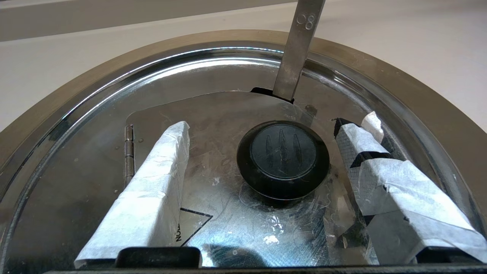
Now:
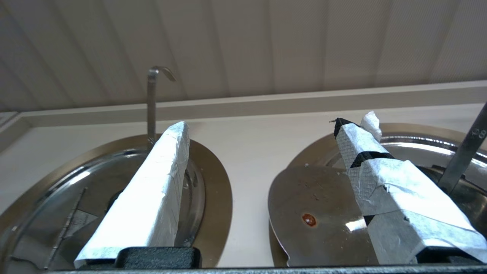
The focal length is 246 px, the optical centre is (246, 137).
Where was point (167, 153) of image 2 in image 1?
on the gripper
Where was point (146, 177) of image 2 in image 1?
on the gripper
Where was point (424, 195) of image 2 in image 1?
on the gripper
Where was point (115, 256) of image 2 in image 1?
on the gripper
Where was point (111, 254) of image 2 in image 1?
on the gripper
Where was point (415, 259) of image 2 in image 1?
on the gripper
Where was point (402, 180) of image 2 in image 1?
on the gripper
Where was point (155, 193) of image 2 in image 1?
on the gripper
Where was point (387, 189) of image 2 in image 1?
on the gripper
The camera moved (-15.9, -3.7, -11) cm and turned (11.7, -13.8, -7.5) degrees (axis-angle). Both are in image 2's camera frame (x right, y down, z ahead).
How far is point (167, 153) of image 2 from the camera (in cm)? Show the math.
In image 1: it moves with the camera, so can't triangulate
Depth by eye ≈ 9.9 cm
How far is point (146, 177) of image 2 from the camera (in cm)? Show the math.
In image 1: it moves with the camera, so can't triangulate
Depth by eye ≈ 8.6 cm
